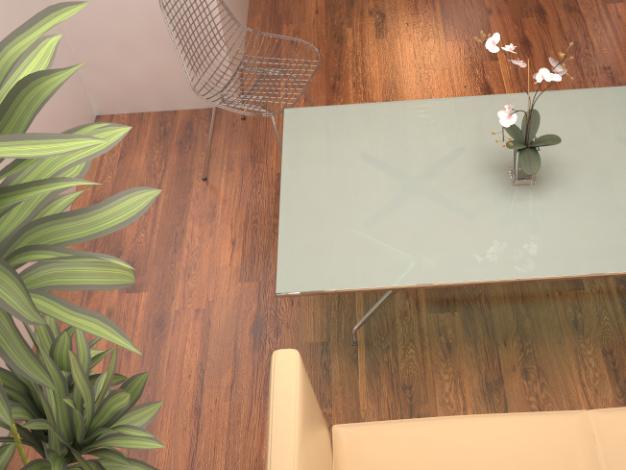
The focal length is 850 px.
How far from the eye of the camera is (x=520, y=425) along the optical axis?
2.41 metres

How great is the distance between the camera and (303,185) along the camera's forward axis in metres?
3.01

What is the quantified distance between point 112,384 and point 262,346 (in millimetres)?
1251

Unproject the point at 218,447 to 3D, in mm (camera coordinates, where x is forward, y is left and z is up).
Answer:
(2951, 331, -742)

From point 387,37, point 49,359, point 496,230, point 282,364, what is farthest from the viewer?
point 387,37

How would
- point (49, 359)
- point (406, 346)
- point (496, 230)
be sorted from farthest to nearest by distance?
point (406, 346)
point (496, 230)
point (49, 359)

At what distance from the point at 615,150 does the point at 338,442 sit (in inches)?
57.0

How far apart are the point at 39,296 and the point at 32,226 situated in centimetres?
12

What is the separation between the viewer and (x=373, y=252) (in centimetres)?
275

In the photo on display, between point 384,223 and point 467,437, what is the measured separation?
0.79m

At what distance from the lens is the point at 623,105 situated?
3141mm

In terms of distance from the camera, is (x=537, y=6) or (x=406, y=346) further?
(x=537, y=6)

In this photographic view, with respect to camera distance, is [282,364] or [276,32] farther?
[276,32]

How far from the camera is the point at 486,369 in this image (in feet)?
10.0

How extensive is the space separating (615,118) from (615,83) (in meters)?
1.15

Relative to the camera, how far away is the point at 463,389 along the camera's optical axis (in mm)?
3006

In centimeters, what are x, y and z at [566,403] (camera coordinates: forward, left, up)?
(292, -90, -59)

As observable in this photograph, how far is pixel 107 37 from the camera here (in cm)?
402

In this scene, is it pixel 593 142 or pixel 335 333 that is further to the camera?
pixel 335 333

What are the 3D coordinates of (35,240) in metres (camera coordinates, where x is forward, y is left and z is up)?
(1.53, 0.49, -0.01)

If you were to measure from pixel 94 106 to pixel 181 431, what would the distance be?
1.95m

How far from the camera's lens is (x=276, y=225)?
12.1 ft

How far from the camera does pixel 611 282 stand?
129 inches
